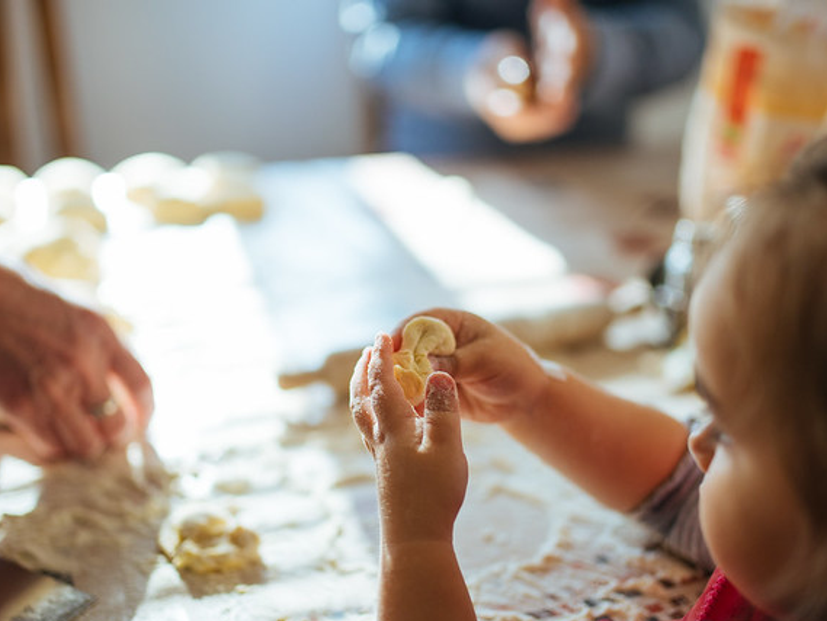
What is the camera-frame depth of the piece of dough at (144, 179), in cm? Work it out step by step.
Edge pixels: (165, 153), (129, 199)
True span across the view ≈ 9.7 cm
Apparent span = √((165 − 129)² + (199 − 153)²) = 58 px
Focal length ≈ 910 px
Depth = focal length × true span / apparent span = 910 × 9.7 / 58 = 152.2 cm
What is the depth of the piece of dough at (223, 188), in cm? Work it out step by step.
Edge pixels: (191, 165), (259, 165)
True span across the view ≈ 11.0 cm
Apparent span = 259 − 191 = 68 px
Depth = focal length × true span / apparent span = 910 × 11.0 / 68 = 147.2 cm
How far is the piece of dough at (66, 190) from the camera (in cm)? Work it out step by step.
Edge pixels: (35, 173), (105, 231)
True span across the view ≈ 13.9 cm
Apparent span = √((105 − 35)² + (231 − 173)²) = 91 px
Depth = focal length × true span / apparent span = 910 × 13.9 / 91 = 139.0 cm
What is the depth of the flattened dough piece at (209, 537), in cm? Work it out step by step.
Edge pixels: (158, 541), (260, 541)
True span across the view ≈ 8.5 cm
Apparent span = 260 − 158 = 102 px
Depth = focal length × true span / apparent span = 910 × 8.5 / 102 = 75.8 cm
